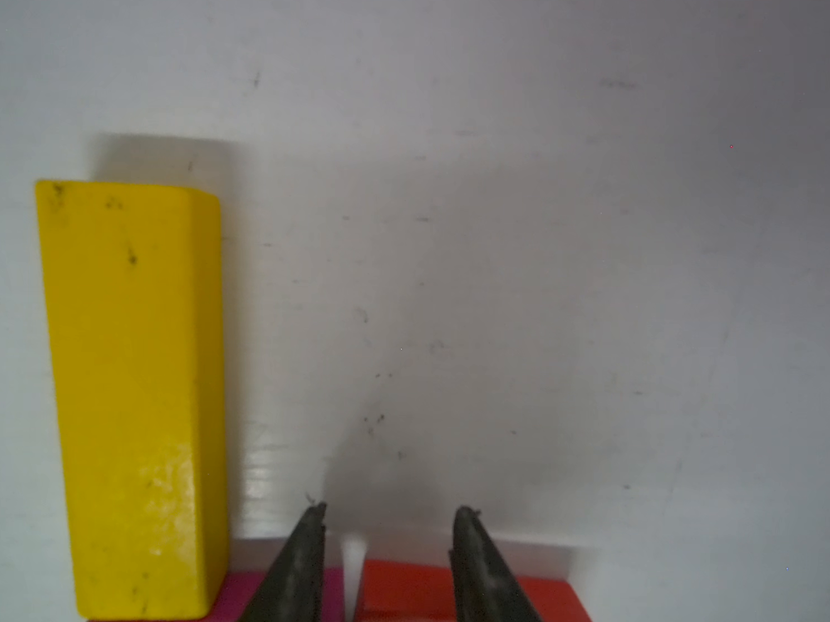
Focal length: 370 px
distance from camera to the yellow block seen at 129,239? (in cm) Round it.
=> 7
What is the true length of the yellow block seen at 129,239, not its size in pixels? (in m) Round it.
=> 0.09
